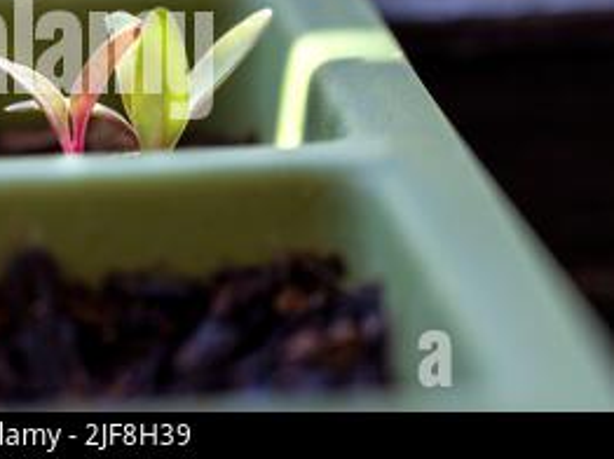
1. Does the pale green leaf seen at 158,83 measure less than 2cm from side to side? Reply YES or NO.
YES
